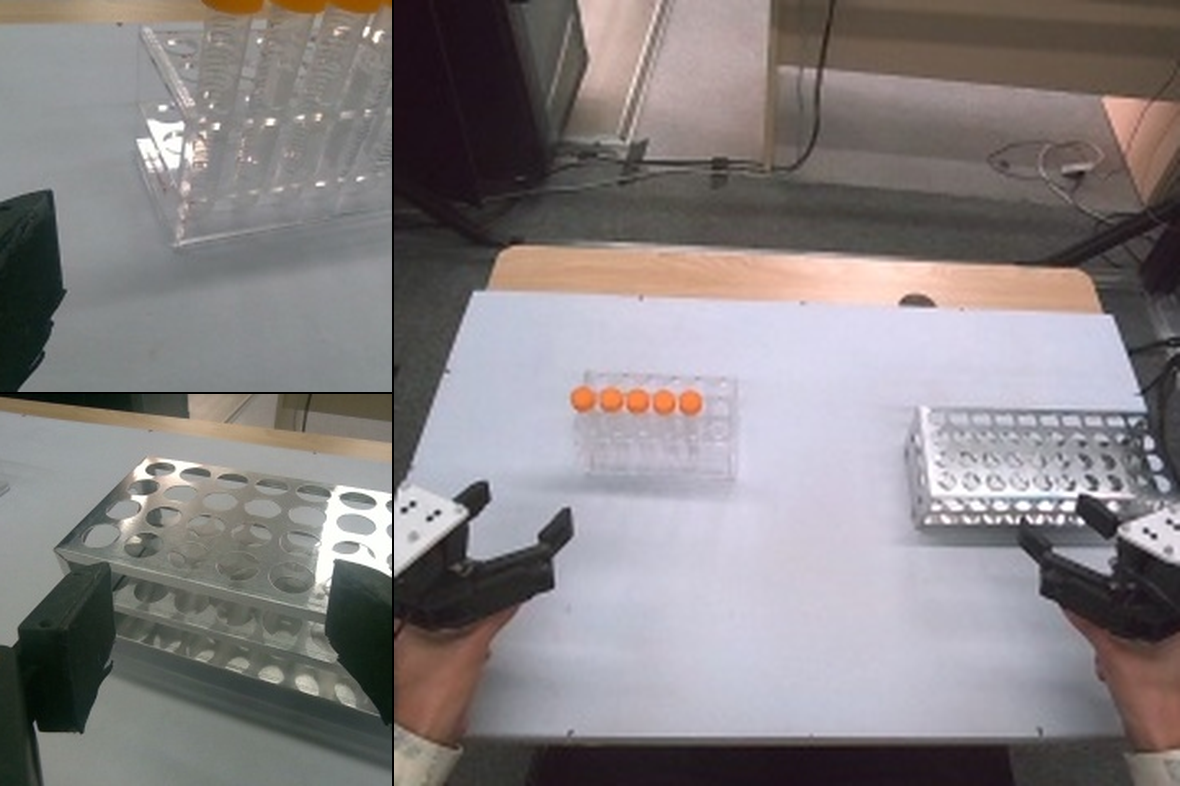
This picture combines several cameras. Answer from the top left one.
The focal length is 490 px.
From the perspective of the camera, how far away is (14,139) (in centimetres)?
27.7

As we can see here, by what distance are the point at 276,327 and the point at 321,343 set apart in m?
0.019

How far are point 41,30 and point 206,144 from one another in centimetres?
23.4

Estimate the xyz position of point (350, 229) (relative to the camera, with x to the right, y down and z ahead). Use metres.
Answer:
(0.081, 0.018, 0.252)

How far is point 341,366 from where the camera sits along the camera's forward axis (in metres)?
0.192

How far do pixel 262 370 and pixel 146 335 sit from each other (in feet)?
0.157

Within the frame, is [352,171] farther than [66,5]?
No

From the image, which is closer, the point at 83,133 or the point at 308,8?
the point at 308,8

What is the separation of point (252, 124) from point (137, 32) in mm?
235

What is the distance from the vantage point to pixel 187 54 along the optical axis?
8.73 inches

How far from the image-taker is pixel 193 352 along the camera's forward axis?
19.0 cm

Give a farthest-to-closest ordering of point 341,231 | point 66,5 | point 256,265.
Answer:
point 66,5
point 341,231
point 256,265

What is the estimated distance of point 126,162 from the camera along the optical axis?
10.72 inches

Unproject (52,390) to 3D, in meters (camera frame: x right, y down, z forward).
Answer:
(-0.051, 0.070, 0.173)

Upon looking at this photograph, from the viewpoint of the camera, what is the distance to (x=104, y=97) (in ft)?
1.049

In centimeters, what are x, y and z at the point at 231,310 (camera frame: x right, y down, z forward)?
(1.5, 4.9, 20.7)

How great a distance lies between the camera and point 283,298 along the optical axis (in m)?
0.214

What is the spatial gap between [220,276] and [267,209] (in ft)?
0.171

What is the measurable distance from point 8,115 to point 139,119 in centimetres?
7.8

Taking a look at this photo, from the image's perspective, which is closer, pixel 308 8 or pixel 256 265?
pixel 308 8

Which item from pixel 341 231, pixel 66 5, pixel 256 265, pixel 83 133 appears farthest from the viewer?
pixel 66 5

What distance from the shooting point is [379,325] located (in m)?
0.208

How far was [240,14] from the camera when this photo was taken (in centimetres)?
16.2
